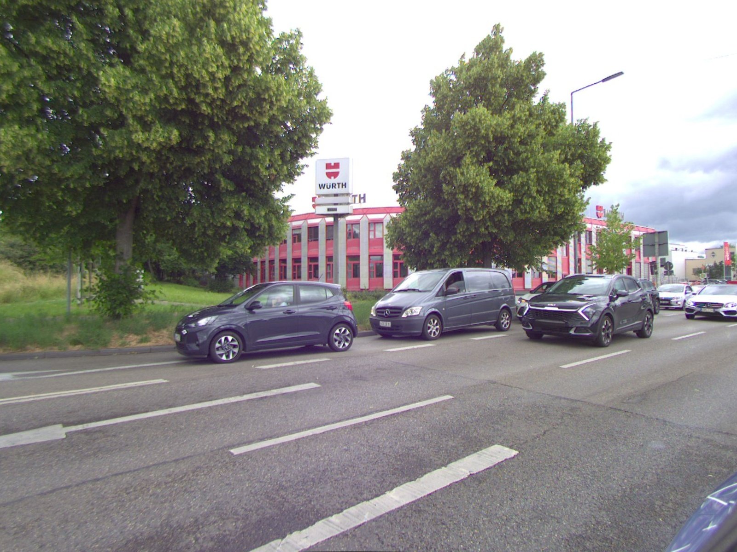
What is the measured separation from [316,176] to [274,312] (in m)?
19.7

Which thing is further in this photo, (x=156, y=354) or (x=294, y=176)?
(x=294, y=176)

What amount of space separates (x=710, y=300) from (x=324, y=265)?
2931 centimetres

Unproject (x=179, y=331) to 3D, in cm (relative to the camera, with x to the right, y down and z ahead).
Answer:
(-356, 101, 852)

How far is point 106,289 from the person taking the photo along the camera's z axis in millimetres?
11431

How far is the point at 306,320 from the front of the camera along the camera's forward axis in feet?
29.8

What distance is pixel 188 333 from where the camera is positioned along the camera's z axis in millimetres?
8095

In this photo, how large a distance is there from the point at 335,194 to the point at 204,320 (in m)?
20.1

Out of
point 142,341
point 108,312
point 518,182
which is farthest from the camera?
point 518,182

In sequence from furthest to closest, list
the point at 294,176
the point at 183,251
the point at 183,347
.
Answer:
the point at 183,251 → the point at 294,176 → the point at 183,347

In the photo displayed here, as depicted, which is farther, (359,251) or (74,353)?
(359,251)

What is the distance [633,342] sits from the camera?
426 inches

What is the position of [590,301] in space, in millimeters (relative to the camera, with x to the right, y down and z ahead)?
(4915, 553, 10273)

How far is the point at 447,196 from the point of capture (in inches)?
752

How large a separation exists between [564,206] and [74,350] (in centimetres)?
1631

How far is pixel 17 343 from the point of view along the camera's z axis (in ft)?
31.3

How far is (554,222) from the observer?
2156cm

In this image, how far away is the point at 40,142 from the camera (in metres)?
8.93

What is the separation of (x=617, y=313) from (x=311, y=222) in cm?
3439

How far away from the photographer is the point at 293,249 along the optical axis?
44.3 meters

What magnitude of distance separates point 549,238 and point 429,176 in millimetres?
5995

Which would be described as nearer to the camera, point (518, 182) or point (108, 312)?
point (108, 312)

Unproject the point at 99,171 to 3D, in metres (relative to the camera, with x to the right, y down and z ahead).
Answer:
(-6.21, -2.32, 10.35)
